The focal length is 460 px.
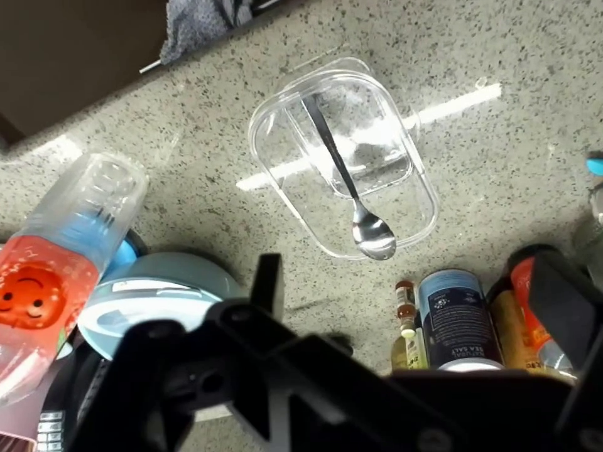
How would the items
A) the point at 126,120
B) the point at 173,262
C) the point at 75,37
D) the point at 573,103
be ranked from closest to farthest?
the point at 573,103
the point at 126,120
the point at 173,262
the point at 75,37

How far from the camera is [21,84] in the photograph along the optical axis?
608 millimetres

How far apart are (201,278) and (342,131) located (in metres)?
0.229

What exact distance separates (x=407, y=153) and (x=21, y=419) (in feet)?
1.885

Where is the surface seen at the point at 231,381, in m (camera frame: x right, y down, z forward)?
(-0.017, 0.039, 0.116)

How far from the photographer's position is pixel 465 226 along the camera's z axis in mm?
541

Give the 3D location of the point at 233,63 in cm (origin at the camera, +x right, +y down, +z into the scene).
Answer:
(-6.3, -15.3, 43.5)

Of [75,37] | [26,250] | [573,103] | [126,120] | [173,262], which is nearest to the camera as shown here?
[26,250]

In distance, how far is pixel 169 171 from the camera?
52.6 cm

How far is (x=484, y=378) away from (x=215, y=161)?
44.9cm

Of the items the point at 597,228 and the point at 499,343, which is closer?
the point at 597,228

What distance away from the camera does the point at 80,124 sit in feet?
1.627

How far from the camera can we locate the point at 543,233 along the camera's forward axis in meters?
0.538

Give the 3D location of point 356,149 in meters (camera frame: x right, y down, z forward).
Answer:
(0.058, -0.081, 0.484)

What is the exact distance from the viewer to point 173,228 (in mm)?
584

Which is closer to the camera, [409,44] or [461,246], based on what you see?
[409,44]

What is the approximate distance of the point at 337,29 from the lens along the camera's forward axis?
1.332ft

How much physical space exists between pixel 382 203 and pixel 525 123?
16.9cm

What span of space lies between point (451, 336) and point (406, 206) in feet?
0.521

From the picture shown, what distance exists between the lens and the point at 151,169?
52.7cm

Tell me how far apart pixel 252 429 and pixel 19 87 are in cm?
63.9

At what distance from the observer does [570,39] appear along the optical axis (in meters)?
0.391
